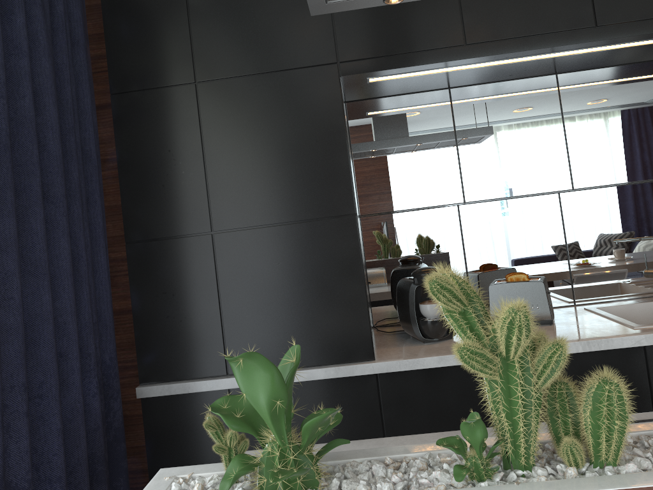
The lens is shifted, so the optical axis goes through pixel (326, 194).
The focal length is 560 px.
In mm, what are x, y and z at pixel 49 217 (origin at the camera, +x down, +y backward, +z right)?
(73, -1827, -899)

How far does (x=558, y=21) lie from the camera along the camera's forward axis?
2.16m

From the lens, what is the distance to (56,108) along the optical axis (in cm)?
188

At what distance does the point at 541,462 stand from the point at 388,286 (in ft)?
6.93

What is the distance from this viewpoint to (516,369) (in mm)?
692

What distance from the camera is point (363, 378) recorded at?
215 centimetres

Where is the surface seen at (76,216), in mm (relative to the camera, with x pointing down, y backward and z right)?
(76, -1956, -867)

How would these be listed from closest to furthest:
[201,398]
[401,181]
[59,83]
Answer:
[59,83] < [201,398] < [401,181]

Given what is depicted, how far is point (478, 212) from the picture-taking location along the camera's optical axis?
9.22ft

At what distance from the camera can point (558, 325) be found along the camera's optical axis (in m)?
2.38

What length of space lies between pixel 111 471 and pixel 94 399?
1.25ft

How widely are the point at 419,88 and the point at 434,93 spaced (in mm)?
108

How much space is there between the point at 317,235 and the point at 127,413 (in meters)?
1.03

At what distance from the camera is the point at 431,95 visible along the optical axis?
2658 millimetres

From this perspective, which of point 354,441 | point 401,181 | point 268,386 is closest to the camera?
point 268,386

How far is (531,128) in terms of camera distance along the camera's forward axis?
8.60 feet

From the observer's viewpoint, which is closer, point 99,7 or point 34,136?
point 34,136

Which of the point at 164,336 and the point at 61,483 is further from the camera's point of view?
the point at 164,336

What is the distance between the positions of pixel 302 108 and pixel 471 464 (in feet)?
5.52

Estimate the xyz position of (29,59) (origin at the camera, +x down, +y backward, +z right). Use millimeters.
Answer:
(-425, -1764, -930)

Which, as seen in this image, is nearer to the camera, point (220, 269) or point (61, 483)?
point (61, 483)

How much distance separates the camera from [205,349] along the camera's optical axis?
7.21 ft

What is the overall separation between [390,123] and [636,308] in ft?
4.66
